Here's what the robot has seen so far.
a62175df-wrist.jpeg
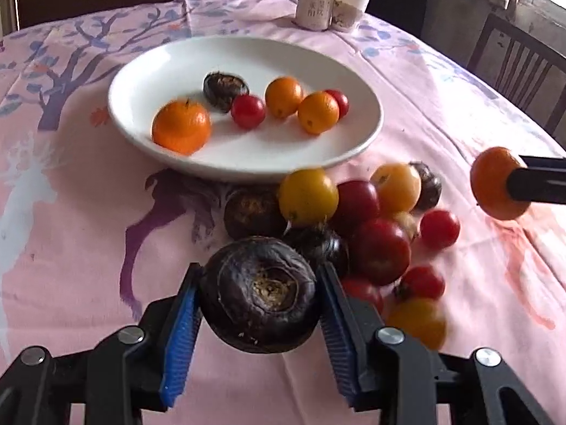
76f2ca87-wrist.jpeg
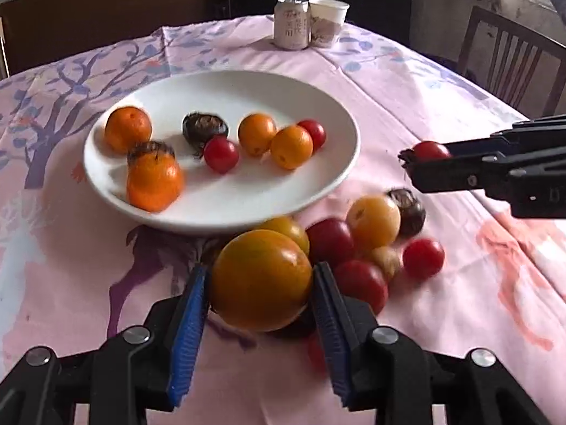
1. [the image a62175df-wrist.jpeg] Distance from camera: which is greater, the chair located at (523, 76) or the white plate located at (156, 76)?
Between the chair located at (523, 76) and the white plate located at (156, 76), the greater distance from the camera belongs to the chair.
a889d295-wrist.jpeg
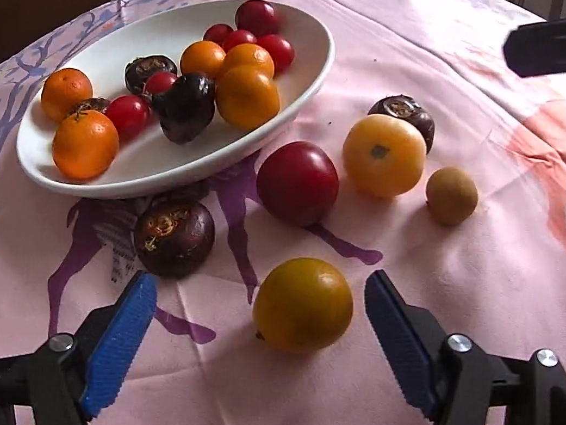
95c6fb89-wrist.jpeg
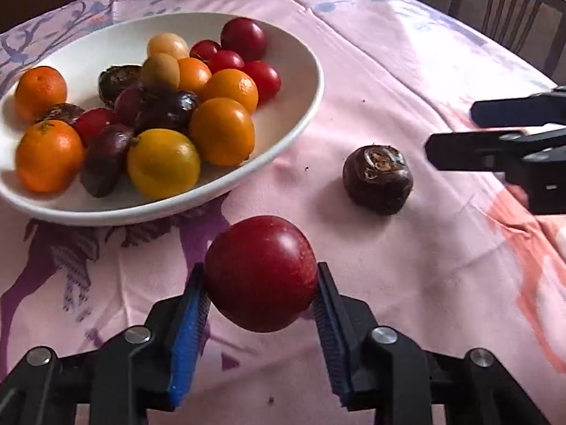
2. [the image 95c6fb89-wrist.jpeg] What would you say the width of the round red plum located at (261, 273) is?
In reality, the round red plum located at (261, 273) is 1.5 inches wide.
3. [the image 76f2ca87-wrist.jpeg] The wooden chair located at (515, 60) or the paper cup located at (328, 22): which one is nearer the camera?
Of the wooden chair located at (515, 60) and the paper cup located at (328, 22), nearest the camera position is the paper cup.
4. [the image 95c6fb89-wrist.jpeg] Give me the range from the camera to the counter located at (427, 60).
The distance between the lens and the counter located at (427, 60) is 12.0 inches.
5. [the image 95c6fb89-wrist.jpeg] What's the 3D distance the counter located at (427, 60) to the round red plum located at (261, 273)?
The counter located at (427, 60) and the round red plum located at (261, 273) are 12.4 inches apart.
